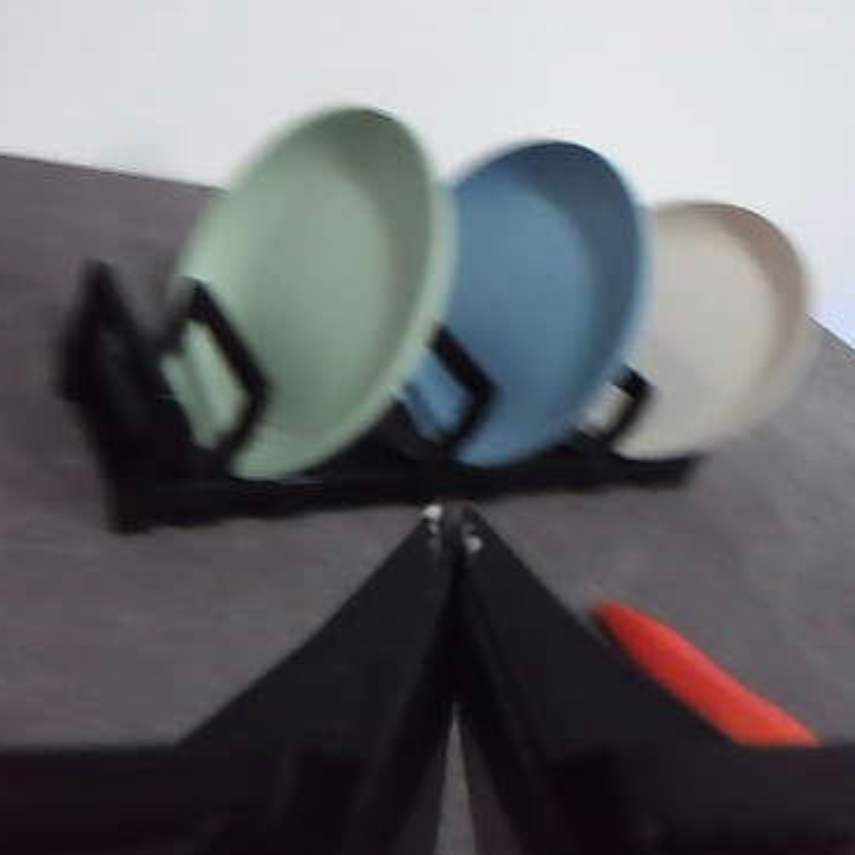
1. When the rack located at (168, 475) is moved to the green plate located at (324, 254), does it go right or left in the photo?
Right
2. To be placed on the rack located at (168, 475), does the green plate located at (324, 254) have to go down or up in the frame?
Down
